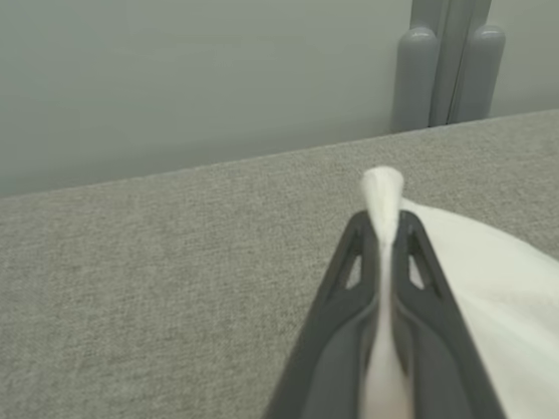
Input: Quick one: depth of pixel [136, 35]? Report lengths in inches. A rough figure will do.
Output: 17 inches.
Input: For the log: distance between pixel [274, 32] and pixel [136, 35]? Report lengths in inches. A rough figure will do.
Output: 5 inches.
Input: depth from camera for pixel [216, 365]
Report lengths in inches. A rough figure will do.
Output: 5 inches.
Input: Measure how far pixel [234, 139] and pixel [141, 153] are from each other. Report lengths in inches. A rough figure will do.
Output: 4 inches.
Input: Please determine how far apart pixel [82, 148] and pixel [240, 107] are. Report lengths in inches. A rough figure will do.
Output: 6 inches.
